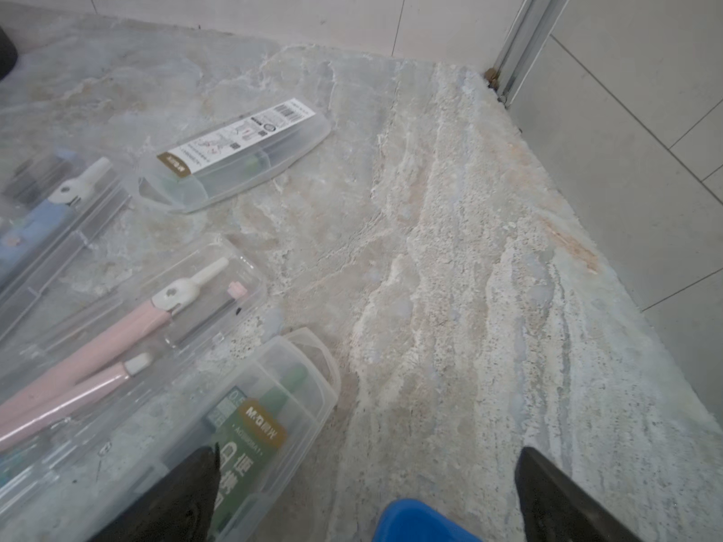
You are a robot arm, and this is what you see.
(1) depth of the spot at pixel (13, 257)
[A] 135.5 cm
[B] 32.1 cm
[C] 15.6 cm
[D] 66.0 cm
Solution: C
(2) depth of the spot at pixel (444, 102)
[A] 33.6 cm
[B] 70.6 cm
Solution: A
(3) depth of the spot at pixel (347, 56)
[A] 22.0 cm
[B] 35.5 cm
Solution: B
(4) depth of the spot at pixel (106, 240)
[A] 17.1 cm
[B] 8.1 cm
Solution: A
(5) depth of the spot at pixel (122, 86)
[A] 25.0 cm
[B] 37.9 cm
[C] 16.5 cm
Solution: A
